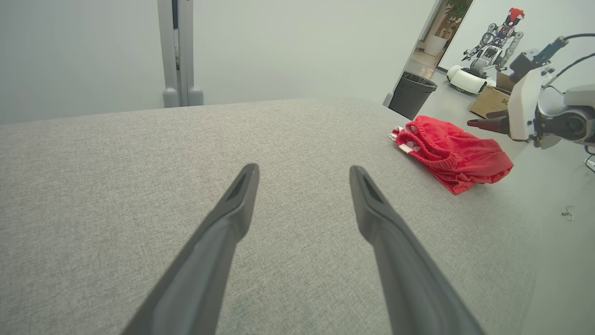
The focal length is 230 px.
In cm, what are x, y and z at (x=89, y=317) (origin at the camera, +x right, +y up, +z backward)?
(-12.6, -9.6, -12.9)

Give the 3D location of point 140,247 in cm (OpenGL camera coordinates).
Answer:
(-11.8, -6.6, -16.8)

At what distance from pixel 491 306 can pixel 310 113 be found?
0.370m

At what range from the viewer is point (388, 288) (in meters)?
0.065

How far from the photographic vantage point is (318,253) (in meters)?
0.203

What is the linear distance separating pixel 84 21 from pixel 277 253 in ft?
2.107

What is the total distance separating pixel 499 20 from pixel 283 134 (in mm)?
4805

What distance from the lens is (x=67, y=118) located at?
28.1 cm

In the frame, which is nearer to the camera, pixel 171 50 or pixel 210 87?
pixel 171 50

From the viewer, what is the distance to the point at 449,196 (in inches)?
13.09

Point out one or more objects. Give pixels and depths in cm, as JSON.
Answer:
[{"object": "waistband", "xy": [426, 141], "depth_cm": 37.5}]

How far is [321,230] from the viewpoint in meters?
0.222

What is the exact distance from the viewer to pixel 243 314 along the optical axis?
0.154m

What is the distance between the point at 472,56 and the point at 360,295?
493.0 centimetres

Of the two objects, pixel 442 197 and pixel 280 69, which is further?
pixel 280 69

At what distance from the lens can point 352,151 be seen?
35.2 cm

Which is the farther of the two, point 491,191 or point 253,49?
point 253,49

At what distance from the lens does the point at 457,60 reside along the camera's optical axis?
3.861 m
